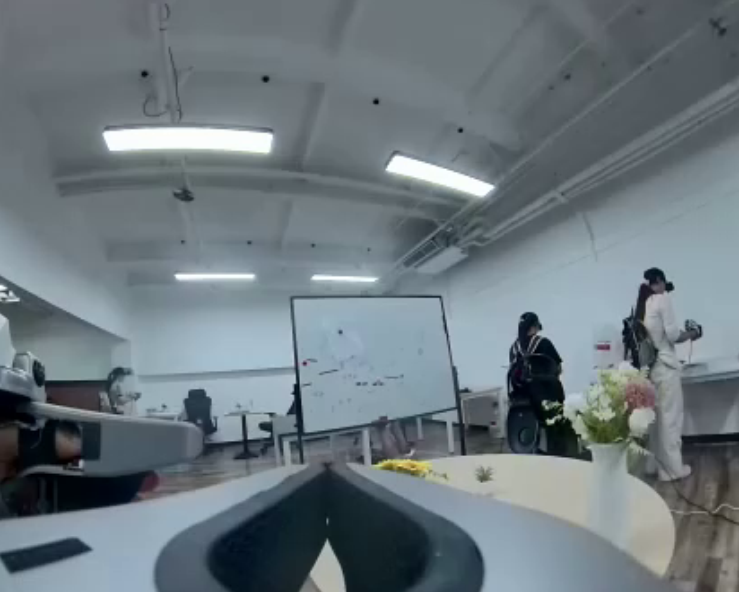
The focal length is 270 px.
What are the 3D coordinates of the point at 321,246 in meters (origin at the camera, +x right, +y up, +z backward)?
(-0.791, 0.842, -4.513)

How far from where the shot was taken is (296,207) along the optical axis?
346.8 centimetres

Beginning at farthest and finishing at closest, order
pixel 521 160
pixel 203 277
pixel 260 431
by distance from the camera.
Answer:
pixel 260 431, pixel 203 277, pixel 521 160

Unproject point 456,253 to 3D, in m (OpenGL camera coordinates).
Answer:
(1.357, 0.666, -4.203)

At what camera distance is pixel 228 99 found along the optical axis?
6.664 ft

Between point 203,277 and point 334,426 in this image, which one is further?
point 203,277

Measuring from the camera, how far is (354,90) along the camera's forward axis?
7.468 feet

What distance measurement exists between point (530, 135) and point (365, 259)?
3145 mm

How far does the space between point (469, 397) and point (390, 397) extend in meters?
2.302

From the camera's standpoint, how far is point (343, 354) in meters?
1.698

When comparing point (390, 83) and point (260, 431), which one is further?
point (260, 431)

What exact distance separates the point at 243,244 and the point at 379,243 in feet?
7.475

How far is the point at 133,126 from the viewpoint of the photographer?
49.27 inches

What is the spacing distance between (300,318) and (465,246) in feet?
10.029

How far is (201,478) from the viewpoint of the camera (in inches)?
96.97

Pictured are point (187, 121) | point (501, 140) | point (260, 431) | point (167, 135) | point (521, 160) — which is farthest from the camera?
point (260, 431)

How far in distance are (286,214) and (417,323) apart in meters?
2.563

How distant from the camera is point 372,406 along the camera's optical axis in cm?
165.0

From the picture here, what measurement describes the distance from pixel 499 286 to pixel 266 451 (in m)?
4.386

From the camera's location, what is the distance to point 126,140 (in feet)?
4.253

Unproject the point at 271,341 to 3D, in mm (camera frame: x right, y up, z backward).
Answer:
(-1730, -798, -4535)

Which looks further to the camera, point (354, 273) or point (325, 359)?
point (354, 273)

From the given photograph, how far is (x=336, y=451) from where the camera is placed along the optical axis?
2952 millimetres
